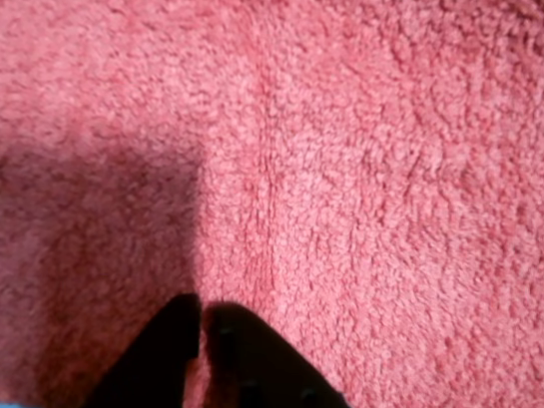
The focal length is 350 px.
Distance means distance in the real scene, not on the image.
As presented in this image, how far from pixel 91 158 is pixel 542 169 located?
89mm

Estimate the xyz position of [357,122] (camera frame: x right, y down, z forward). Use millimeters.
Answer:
(17, -16, 70)

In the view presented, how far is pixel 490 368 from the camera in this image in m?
0.08

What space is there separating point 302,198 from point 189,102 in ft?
0.10

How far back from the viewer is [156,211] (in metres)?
0.07

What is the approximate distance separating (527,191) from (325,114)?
4.4 cm

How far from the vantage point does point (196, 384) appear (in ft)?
0.24

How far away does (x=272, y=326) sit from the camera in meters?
0.07

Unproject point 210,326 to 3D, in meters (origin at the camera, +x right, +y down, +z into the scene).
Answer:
(-0.013, 0.026, 0.072)

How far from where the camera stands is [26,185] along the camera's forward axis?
0.06 meters

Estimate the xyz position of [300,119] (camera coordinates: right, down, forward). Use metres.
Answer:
(0.006, -0.016, 0.069)

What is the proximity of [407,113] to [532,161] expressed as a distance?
2.8 cm

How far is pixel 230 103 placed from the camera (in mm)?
67

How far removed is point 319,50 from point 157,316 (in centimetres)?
6.1

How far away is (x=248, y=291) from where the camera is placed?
0.07m

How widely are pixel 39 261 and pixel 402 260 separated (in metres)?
0.07

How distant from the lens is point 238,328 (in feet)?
0.22

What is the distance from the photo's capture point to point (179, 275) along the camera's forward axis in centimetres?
7.0
